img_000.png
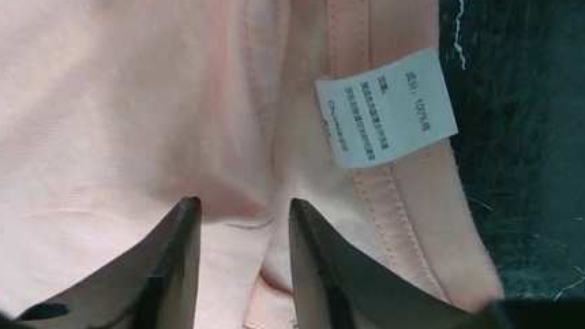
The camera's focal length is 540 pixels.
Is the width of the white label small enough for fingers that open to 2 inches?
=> Yes.
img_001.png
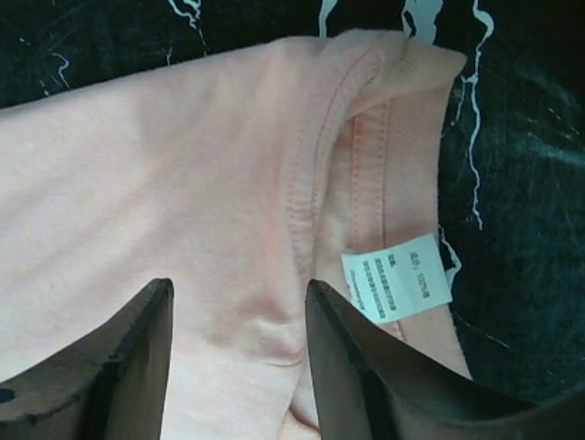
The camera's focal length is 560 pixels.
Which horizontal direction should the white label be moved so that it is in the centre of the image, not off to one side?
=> Left.
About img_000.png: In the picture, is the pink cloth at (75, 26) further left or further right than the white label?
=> Left.
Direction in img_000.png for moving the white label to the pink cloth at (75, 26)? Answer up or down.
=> Up.
